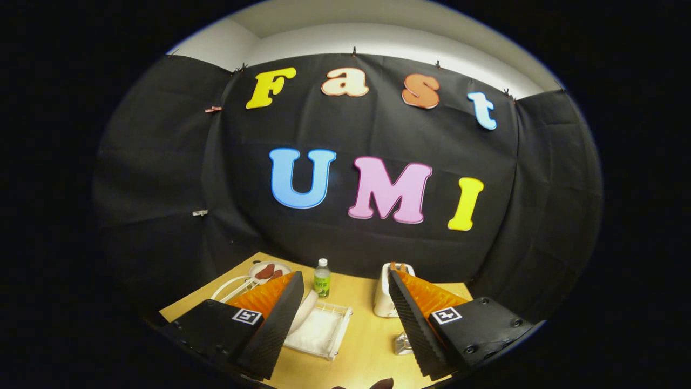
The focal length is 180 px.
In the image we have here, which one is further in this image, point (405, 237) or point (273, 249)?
point (273, 249)

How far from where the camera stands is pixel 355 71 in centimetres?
68.4

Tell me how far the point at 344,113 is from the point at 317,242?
71.5cm

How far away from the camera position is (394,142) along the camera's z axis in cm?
72.5

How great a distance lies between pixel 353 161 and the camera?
754 millimetres

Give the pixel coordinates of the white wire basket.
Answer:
[319,331]

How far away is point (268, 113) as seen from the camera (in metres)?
0.747

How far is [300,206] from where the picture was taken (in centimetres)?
79.9

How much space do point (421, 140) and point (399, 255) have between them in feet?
2.075

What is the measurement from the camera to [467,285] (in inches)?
32.30

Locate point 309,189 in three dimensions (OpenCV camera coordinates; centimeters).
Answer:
(-18.6, -6.4, 78.8)

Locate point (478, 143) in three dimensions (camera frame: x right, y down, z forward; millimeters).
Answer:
(647, -337, 674)

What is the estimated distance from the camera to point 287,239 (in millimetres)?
837

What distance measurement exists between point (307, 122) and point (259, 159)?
0.319m

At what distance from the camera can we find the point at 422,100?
675 millimetres

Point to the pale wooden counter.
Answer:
(361, 356)

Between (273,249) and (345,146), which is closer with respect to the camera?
(345,146)

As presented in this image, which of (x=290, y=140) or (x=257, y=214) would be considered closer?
(x=290, y=140)

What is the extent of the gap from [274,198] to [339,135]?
45.9cm
